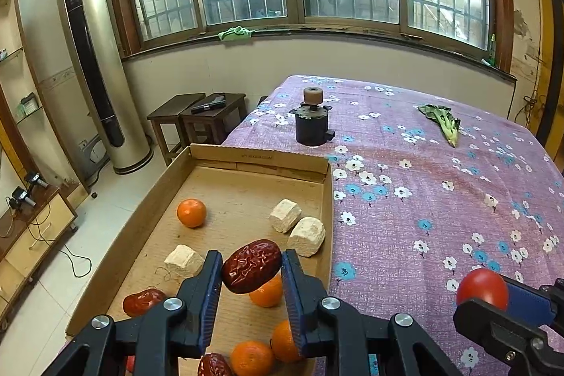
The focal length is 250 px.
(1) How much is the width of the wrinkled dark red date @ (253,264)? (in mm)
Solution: 20
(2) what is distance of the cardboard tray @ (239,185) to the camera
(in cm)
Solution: 33.0
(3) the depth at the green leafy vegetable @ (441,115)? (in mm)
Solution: 426
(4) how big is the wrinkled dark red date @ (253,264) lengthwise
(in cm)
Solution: 3.1
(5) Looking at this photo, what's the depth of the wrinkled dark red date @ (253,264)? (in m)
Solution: 0.110
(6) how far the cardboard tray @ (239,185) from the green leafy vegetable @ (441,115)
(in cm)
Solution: 50.2
